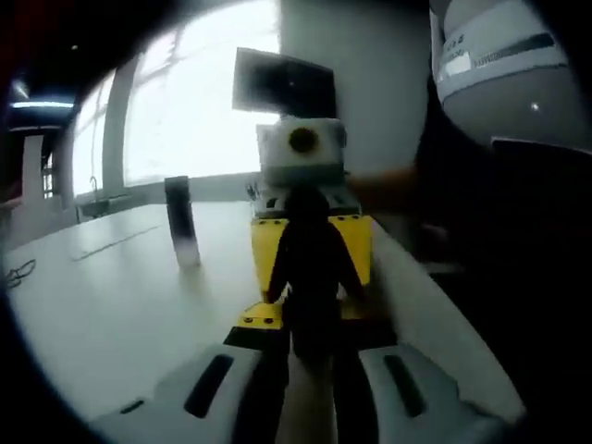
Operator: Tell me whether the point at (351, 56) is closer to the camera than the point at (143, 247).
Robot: No.
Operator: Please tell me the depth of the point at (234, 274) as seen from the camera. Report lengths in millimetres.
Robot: 240
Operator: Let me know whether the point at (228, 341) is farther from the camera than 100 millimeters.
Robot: No.
